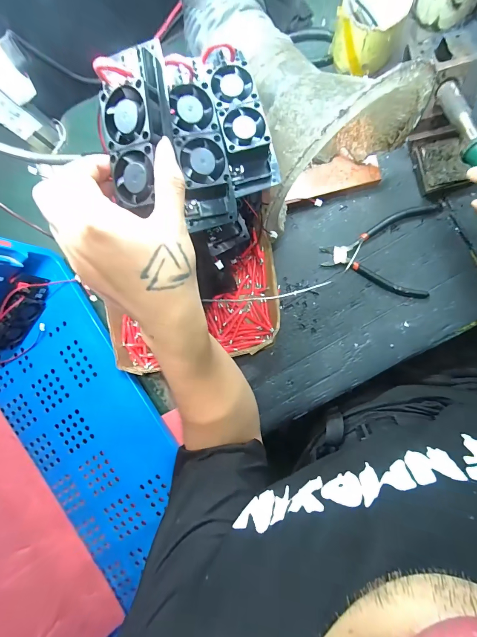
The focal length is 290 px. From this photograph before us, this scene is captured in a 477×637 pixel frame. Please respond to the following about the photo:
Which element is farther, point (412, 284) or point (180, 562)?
point (412, 284)

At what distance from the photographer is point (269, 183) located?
27.6 centimetres

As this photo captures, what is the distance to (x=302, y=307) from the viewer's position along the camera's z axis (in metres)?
0.43

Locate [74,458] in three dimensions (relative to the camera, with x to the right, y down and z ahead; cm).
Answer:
(-25.6, 21.9, 46.1)

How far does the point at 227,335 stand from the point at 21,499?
0.42 metres

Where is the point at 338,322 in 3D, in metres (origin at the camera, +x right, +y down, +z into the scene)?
(0.143, 0.005, 0.419)

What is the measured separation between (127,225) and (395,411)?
0.42 meters

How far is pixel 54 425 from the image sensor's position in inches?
18.30

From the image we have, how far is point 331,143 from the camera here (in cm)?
39.8

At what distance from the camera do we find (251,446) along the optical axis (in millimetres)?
344

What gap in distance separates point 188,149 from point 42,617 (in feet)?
2.04

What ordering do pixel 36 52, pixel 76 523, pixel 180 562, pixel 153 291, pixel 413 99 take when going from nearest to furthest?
1. pixel 153 291
2. pixel 180 562
3. pixel 413 99
4. pixel 36 52
5. pixel 76 523

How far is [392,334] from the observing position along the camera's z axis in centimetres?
40.8

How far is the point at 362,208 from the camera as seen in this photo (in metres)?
0.42

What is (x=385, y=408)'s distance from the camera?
16.94 inches

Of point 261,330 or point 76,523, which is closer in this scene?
point 261,330

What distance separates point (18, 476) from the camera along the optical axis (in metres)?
0.48

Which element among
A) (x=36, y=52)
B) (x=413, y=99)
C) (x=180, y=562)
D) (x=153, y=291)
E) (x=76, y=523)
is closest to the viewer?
(x=153, y=291)

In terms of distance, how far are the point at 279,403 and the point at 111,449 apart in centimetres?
26.7

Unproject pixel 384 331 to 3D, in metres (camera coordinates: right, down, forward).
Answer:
(0.202, 0.018, 0.409)

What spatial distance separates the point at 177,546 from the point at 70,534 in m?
0.36

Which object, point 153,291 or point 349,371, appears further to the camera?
point 349,371

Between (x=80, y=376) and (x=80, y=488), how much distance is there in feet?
0.57
